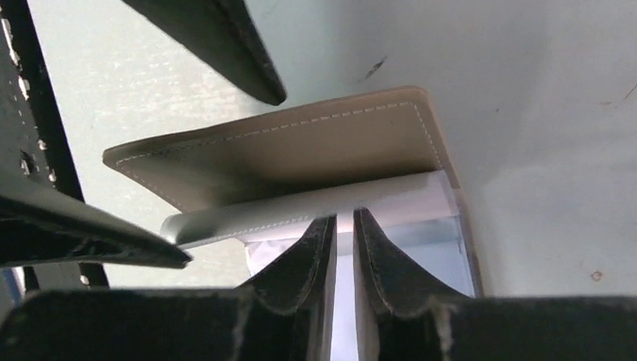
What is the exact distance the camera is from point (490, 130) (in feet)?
0.476

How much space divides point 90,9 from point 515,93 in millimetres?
189

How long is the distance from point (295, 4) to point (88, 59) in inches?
4.35

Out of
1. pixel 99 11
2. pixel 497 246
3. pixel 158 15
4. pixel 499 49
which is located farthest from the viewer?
pixel 99 11

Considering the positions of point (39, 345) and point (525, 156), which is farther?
point (525, 156)

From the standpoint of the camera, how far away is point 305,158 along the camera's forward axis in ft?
0.392

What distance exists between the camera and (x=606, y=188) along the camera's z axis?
0.448 ft

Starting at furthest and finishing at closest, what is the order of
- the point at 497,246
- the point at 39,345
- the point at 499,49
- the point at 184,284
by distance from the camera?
1. the point at 184,284
2. the point at 497,246
3. the point at 499,49
4. the point at 39,345

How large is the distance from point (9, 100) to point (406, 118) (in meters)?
0.224

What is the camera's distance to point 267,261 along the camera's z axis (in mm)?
192

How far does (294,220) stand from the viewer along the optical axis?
12.8 centimetres

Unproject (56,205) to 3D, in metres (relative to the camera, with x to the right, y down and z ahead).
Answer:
(-0.053, 0.005, 0.086)

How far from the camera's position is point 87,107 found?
210 mm

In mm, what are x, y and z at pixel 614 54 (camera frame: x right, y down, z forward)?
(98, -42, 124)

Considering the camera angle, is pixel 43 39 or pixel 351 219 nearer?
pixel 351 219

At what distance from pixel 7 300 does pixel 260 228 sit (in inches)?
9.33

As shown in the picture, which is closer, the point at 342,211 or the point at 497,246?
the point at 342,211

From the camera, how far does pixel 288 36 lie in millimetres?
162

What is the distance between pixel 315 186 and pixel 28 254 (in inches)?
2.99

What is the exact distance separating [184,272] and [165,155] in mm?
116

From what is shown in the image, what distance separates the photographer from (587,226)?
0.143 metres

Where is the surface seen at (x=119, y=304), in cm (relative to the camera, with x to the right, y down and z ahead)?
(-1.6, 1.0, 3.4)

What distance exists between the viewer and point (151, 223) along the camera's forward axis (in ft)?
0.715
